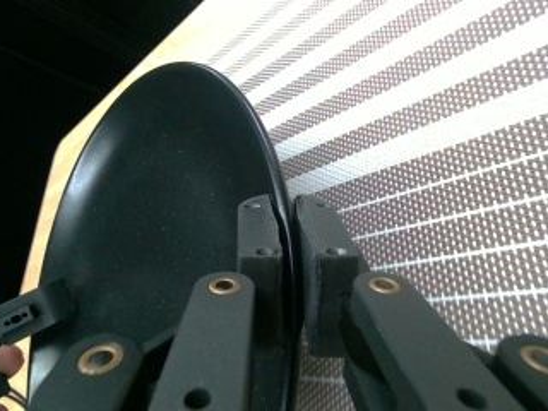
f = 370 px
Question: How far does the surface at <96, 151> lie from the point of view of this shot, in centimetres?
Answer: around 23.3 centimetres

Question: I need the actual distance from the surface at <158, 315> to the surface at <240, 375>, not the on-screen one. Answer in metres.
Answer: around 0.136 metres

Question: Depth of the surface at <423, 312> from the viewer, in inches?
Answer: around 2.5 inches

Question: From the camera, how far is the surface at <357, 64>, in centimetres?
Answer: around 17.1 centimetres

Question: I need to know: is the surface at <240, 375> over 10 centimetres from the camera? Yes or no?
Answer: no

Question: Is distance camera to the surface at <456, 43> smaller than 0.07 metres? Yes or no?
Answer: no

